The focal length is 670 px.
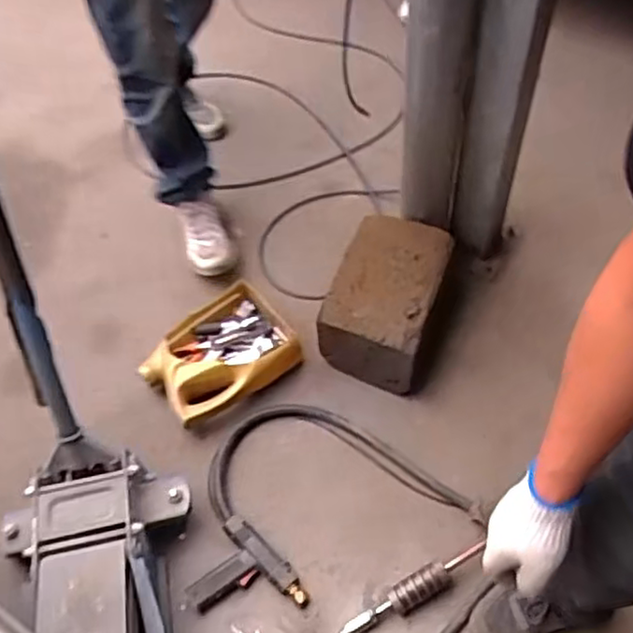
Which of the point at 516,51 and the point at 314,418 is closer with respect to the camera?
the point at 516,51

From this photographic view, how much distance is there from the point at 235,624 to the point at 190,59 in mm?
1348

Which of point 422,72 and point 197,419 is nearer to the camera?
point 422,72

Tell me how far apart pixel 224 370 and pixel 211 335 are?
12.1 centimetres

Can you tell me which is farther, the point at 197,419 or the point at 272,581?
the point at 197,419

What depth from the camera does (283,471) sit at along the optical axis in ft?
4.182

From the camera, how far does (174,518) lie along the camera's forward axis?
1183mm

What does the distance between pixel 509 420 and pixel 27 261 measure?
1.192m

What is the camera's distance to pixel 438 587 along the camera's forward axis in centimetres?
111.4

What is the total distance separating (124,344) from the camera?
1453 millimetres

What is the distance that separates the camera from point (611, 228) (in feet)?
4.979

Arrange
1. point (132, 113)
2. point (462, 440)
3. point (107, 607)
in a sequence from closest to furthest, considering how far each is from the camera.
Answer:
point (107, 607) → point (462, 440) → point (132, 113)

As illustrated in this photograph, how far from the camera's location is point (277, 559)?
3.883ft

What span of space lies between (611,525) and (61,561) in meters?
0.847

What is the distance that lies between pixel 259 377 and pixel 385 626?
20.50 inches

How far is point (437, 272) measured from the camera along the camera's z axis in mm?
1331

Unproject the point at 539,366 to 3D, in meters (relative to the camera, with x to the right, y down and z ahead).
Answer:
(0.457, 0.102, 1.335)

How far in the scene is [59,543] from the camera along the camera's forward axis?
1.111 metres

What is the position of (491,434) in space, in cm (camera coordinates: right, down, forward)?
(34.0, 22.9, 127.1)

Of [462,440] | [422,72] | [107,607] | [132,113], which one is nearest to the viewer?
[107,607]

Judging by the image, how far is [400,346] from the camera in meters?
1.268

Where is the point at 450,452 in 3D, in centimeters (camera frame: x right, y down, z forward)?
(25.8, 26.1, 126.3)

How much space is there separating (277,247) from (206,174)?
0.723 feet
